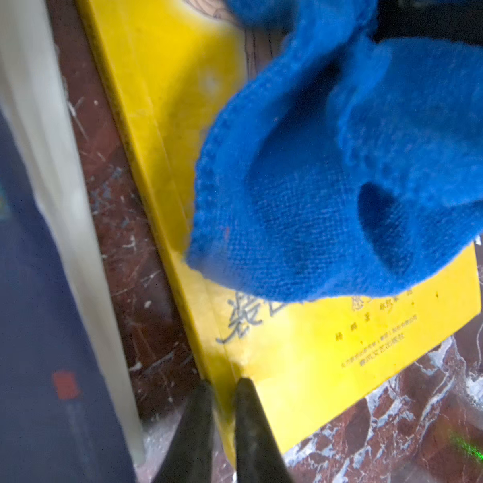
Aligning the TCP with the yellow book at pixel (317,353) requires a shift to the right.
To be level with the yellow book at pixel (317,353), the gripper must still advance 1.6 cm.
